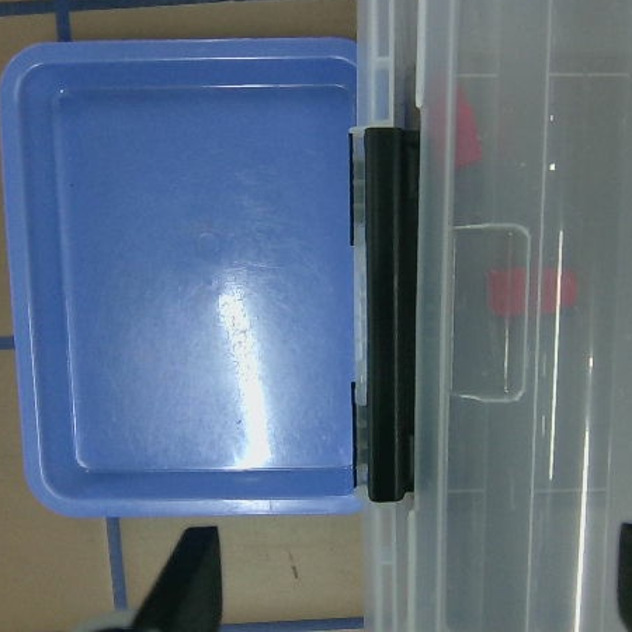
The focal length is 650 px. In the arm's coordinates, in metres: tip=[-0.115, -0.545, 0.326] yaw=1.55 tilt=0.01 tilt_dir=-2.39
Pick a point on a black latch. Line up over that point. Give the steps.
Black latch: at (389, 148)
Where the gripper would land: (400, 385)
Gap right in the image ~ -0.004 m
Gap up in the image ~ 0.112 m
Image right, in the arm's axes = (cos(yaw), sin(yaw)) = (cos(1.55), sin(1.55)) = (0.021, 1.000)
Image up, in the arm's axes = (-sin(yaw), cos(yaw)) = (-1.000, 0.021)
Move = gap right * image right + gap up * image up = -0.004 * (0.021, 1.000) + 0.112 * (-1.000, 0.021) = (-0.112, -0.002) m
Target = tip + move = (-0.115, -0.545) + (-0.112, -0.002) = (-0.227, -0.547) m
Length of the move = sqrt((-0.112)**2 + (-0.002)**2) = 0.112 m
Lined up to begin with (within 0.02 m)? 0.112 >= 0.02, so no
